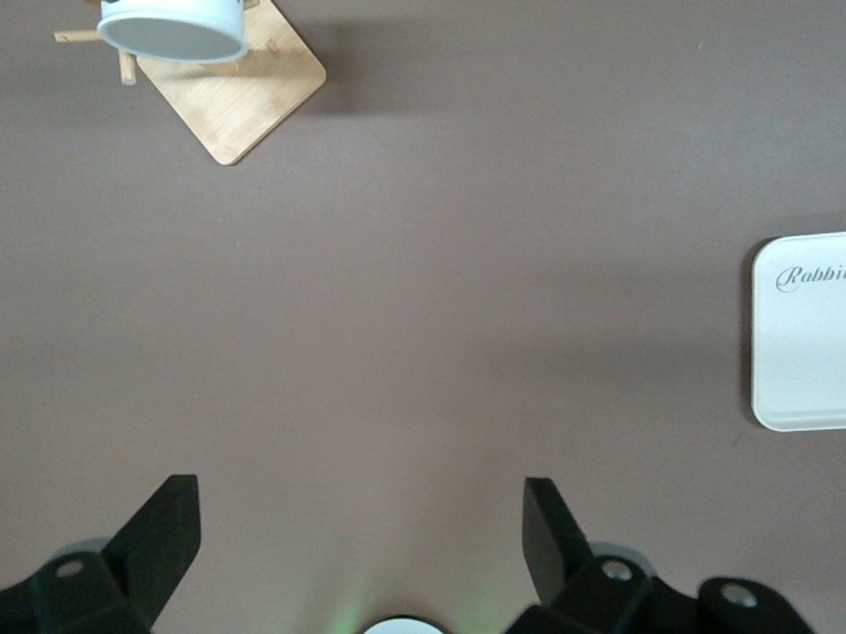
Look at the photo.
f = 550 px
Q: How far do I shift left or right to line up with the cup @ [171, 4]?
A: Left: 0.125 m.
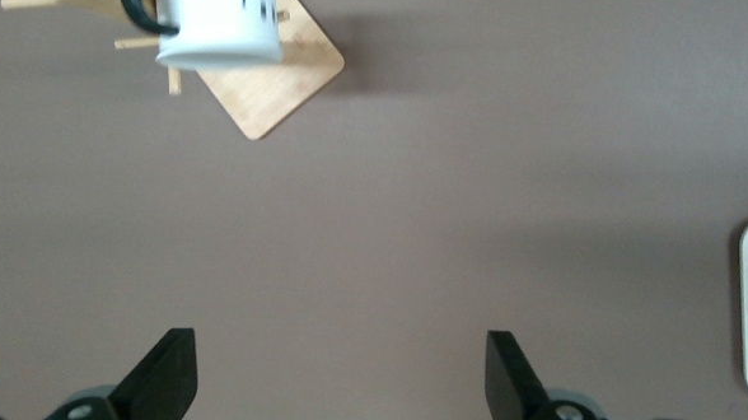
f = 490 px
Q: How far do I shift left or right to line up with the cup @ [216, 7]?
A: Left: 0.094 m.
